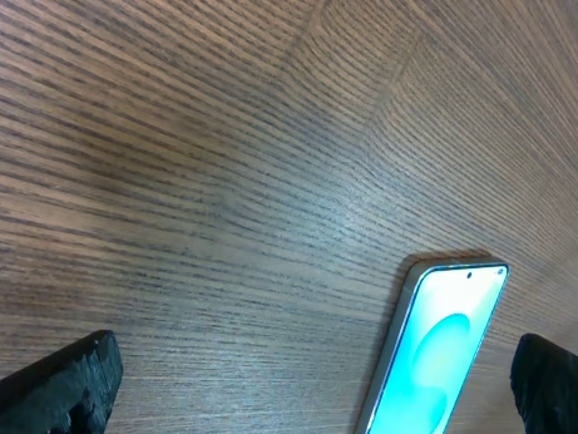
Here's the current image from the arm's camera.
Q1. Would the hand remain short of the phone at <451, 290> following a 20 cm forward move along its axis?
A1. No

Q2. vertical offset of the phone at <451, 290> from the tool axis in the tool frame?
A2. Down by 4.2 cm

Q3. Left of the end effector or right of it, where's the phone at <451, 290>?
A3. Right

